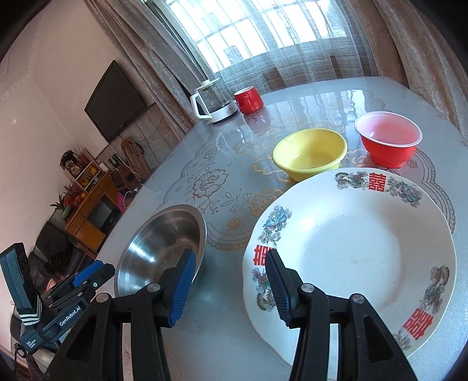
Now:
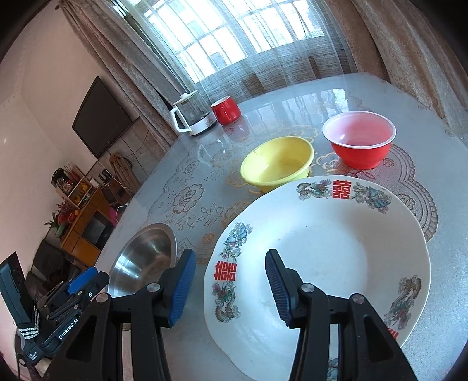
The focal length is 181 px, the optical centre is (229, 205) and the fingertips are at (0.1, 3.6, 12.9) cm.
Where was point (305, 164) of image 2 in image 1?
[340, 156]
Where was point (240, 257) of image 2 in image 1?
[280, 242]
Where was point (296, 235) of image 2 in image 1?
[333, 223]
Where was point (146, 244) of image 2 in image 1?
[165, 227]
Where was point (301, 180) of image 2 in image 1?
[337, 170]
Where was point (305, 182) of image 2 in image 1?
[343, 172]
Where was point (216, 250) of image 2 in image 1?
[255, 233]
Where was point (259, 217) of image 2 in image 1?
[299, 202]
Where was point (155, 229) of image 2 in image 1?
[178, 211]
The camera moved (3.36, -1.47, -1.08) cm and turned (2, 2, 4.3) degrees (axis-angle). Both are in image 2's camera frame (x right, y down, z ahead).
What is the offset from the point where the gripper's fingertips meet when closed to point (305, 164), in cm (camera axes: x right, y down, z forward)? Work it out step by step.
In image 1: (340, 156)
Lens distortion: too large to triangulate
Depth by eye ≈ 21.0 cm
Right of the camera ≈ 9.6 cm
Down from the camera ≈ -5.1 cm
Offset = (right, down, depth) - fingertips = (9.6, -5.1, 21.0) - (0.1, 3.6, 12.9) = (9.5, -8.7, 8.1) cm
Between the fingers? no
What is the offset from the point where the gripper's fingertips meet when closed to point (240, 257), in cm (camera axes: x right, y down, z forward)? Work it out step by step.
In image 1: (280, 242)
Lens distortion: small
Without the rotation = (280, 242) rotated by (-2, -2, -4.3) degrees = (276, 245)
Shift in x = 276 - 240 = 36 px
Pixels from centre = 276 - 229 = 47 px
Depth = (focal length × move right - pixels from centre × move ahead) / shift = (181 × 3.36 - 47 × (-1.08)) / 36 = (608.16 - (-50.76)) / 36 = 658.92 / 36 = 18.3 cm
Right of the camera = (x - centre x) × depth / focal length = (240 - 229) × 18.3 / 181 = 1.1 cm
Down from the camera = (y - centre y) × depth / focal length = (257 - 205) × 18.3 / 181 = 5.3 cm
Offset = (right, down, depth) - fingertips = (1.1, 5.3, 18.3) - (0.1, 3.6, 12.9) = (1.0, 1.7, 5.4) cm
Between the fingers? no
